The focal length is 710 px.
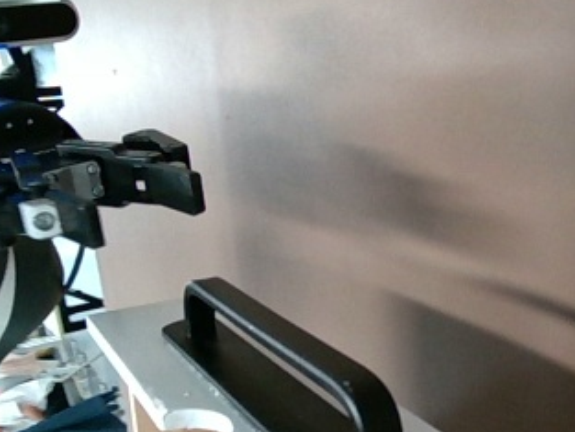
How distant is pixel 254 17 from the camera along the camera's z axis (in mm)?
570

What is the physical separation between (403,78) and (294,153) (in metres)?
0.154

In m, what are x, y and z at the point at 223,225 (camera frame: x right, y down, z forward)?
(-0.061, 0.010, 0.711)

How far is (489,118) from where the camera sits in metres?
0.338

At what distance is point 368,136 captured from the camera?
0.443 meters

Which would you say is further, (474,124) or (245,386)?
(474,124)

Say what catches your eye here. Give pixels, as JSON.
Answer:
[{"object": "handle", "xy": [293, 379]}]

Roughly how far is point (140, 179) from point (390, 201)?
148mm

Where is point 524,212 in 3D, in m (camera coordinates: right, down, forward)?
(0.111, -0.002, 0.325)

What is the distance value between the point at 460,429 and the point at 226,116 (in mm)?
363

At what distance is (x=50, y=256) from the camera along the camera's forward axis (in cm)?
47.6

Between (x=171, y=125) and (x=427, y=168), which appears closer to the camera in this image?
(x=427, y=168)

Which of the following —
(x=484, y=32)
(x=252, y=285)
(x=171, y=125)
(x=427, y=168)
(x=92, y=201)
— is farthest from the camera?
(x=171, y=125)

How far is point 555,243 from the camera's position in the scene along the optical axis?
30.8 centimetres

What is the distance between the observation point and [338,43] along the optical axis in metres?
0.460

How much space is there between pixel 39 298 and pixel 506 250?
0.302 m

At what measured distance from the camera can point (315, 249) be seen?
1.762ft

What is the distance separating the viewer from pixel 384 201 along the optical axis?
437 millimetres
